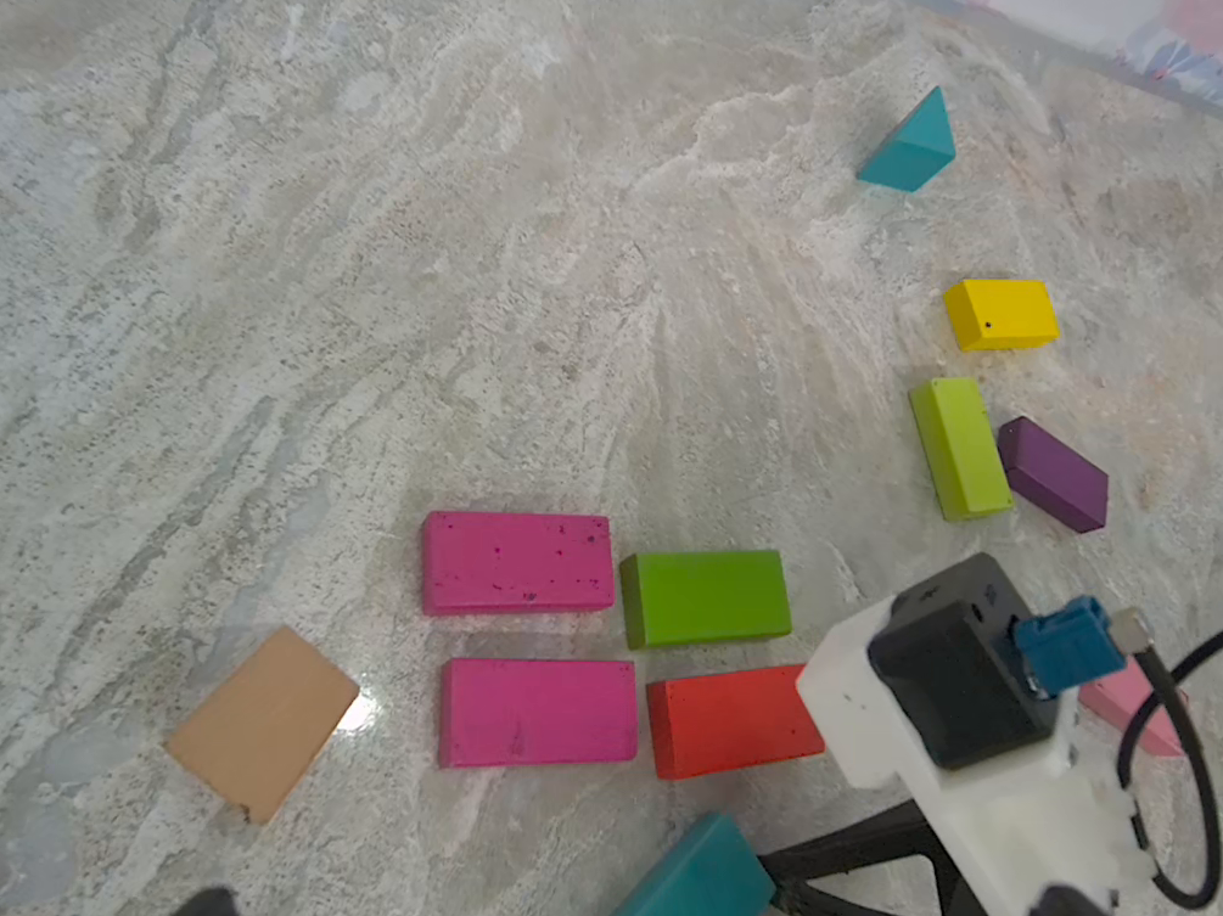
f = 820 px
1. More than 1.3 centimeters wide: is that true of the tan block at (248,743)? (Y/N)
Y
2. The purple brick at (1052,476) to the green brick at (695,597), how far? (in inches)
around 8.2 inches
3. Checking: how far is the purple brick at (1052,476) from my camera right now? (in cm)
around 38.8 centimeters
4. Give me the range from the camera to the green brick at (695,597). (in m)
around 0.282 meters
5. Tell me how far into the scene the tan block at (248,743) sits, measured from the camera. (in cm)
around 19.8 centimeters
